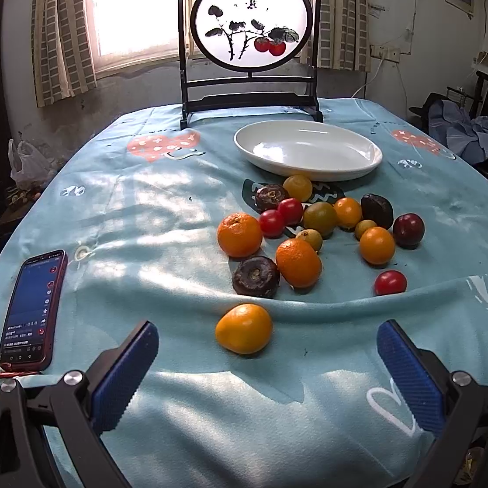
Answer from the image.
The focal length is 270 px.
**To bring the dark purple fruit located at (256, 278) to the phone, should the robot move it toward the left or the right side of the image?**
left

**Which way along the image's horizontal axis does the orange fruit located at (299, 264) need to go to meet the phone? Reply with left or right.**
left

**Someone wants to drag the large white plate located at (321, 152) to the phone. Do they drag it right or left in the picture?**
left

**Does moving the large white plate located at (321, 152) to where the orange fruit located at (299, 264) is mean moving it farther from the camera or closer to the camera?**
closer

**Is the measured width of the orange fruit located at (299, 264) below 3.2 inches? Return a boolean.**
true

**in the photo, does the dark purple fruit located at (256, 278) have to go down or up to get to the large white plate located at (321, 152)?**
up

